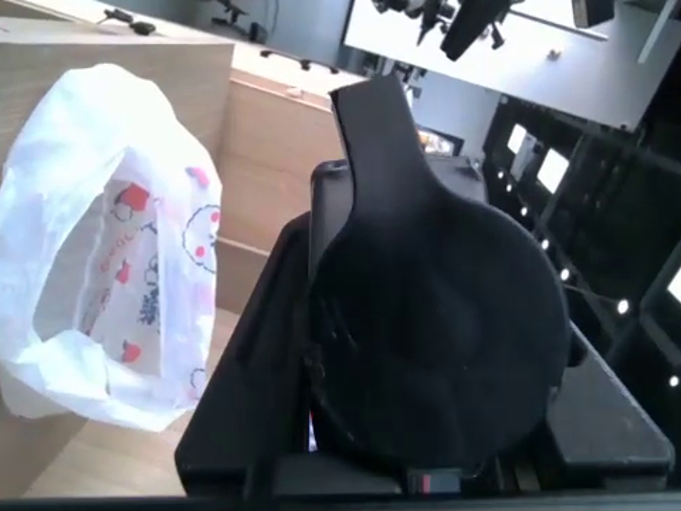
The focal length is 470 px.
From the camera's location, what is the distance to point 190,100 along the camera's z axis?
0.623 m

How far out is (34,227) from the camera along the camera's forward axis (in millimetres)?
321

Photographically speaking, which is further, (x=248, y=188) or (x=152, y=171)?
(x=248, y=188)

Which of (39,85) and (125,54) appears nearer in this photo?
(39,85)

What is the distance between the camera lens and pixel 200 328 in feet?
1.658

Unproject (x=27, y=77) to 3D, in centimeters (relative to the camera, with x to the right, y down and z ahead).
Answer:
(-22.8, -13.0, 33.6)

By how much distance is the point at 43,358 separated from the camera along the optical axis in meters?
0.406

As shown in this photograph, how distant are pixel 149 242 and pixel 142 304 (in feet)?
0.231

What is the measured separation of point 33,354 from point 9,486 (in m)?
0.224

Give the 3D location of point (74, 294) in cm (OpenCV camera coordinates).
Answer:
(-27.6, 4.0, 48.1)

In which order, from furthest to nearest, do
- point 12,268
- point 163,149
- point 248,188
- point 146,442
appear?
point 248,188
point 146,442
point 163,149
point 12,268

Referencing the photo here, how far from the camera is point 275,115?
75.7cm

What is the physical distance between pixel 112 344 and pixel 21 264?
21.2 cm

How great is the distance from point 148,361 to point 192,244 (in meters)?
0.137

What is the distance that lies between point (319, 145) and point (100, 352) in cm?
45.1

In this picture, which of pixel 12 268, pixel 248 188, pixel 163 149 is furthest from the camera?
pixel 248 188

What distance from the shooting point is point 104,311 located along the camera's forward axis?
510mm

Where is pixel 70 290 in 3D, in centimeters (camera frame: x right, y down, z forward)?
(-27.6, 3.5, 47.3)

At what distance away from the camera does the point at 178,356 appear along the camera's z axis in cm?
49.8

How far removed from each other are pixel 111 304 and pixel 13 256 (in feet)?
0.651

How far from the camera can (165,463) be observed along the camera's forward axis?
0.584m

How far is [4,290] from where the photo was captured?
32.0 centimetres
